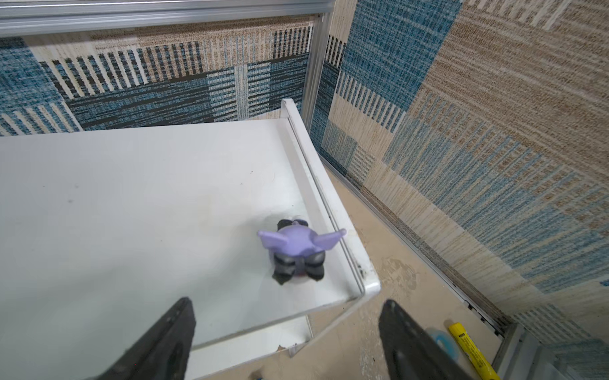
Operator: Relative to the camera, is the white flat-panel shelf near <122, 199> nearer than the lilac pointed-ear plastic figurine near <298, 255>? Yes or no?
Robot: No.
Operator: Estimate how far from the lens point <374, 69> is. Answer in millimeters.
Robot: ~533 mm.
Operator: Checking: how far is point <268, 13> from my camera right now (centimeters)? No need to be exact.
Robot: ~44 cm.
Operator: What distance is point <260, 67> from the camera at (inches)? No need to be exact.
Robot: ~22 in.
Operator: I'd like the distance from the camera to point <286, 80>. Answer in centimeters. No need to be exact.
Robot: ~64 cm.
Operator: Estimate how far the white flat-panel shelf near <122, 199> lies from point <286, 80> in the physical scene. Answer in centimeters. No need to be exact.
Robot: ~57 cm.
